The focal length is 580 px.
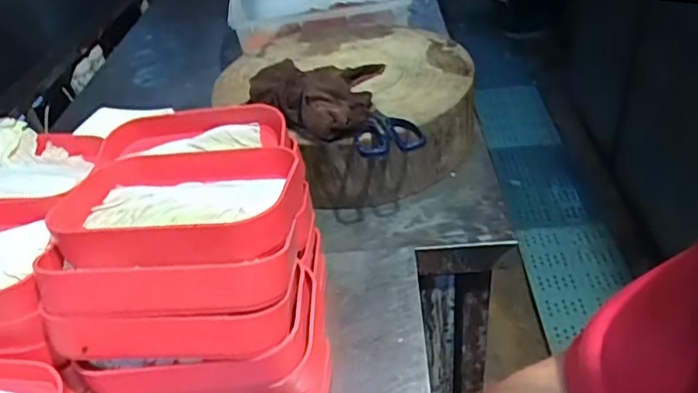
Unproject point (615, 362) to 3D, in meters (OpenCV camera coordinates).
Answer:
(0.133, 0.082, 0.287)

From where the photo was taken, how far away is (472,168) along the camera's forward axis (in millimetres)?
854

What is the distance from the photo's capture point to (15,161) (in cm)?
60.9

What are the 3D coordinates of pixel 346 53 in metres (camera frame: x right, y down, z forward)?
(-0.005, -0.239, 0.966)

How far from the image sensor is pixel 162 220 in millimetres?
465

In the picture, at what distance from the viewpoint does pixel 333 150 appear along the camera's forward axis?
0.757 metres

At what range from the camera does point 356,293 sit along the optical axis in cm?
68.3

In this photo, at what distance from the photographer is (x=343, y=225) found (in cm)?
80.4

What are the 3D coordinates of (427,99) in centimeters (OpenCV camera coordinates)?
(10.9, -13.6, 80.6)

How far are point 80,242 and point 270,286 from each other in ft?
0.485

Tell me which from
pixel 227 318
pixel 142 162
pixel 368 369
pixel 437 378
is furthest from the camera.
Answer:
pixel 437 378

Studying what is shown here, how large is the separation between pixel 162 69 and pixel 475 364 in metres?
0.954

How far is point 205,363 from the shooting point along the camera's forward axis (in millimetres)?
435

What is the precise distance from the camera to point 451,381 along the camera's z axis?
0.931 m

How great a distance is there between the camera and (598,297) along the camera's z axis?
166.3 cm

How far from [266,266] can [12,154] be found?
14.65 inches

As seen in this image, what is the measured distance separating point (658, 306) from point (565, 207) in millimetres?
1826

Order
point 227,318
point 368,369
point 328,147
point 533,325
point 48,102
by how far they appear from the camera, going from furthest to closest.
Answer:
point 48,102 → point 533,325 → point 328,147 → point 368,369 → point 227,318

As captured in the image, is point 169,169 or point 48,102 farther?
point 48,102

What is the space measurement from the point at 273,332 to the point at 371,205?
411mm

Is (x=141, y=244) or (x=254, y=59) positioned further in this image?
(x=254, y=59)

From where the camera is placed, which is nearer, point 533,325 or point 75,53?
point 533,325

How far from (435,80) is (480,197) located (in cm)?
18.1
